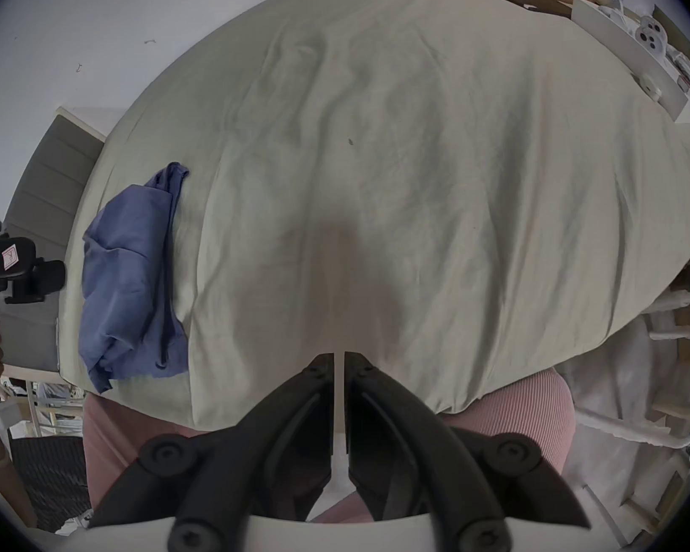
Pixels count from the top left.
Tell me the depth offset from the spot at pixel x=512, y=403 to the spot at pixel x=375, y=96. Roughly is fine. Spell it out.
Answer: six centimetres
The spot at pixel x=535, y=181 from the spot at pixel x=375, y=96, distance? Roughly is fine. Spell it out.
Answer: fourteen centimetres
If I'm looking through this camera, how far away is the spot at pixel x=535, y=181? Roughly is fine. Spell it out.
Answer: twelve centimetres
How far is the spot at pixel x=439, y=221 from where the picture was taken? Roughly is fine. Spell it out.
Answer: thirteen centimetres
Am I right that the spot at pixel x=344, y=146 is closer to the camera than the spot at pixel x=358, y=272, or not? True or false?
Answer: false
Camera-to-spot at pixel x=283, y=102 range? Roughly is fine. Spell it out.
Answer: twenty centimetres
